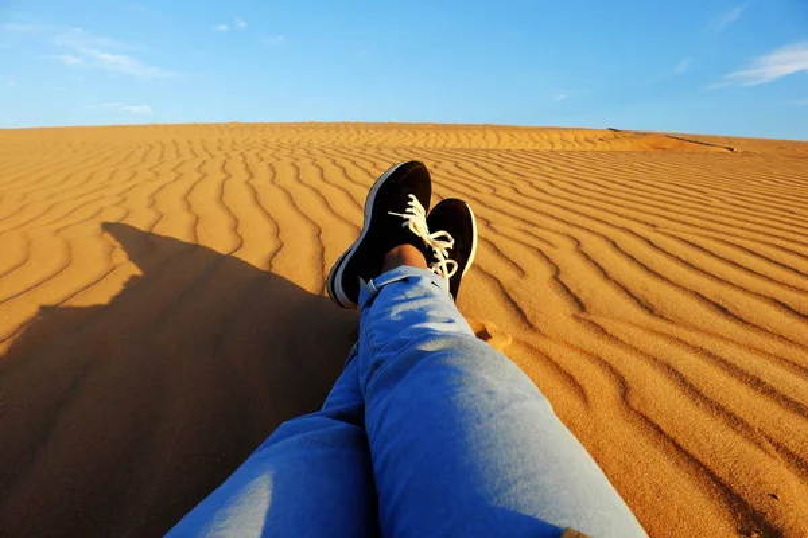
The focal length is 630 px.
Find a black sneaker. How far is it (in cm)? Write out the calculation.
Position in the image: (384, 229)
Edges: (337, 303), (423, 166)
Apparent span = √((423 - 337)² + (303 - 166)²) = 162 px
True span ≈ 29.5 cm
Distance = focal length · true span / apparent span = 630 · 29.5 / 162 = 114.7 cm
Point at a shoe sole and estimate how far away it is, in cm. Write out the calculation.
Position in the image: (356, 244)
Edges: (333, 299), (395, 164)
Apparent span = √((395 - 333)² + (299 - 164)²) = 149 px
True span ≈ 24.6 cm
Distance = focal length · true span / apparent span = 630 · 24.6 / 149 = 104.0 cm
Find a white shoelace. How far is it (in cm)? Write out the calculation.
Position in the image: (430, 238)
Edges: (407, 203), (453, 275)
Apparent span = √((453 - 407)² + (275 - 203)²) = 85 px
True span ≈ 15.3 cm
Distance = focal length · true span / apparent span = 630 · 15.3 / 85 = 113.4 cm
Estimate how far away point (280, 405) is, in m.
0.87
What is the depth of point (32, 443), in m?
0.79
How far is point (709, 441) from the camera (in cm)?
78.4
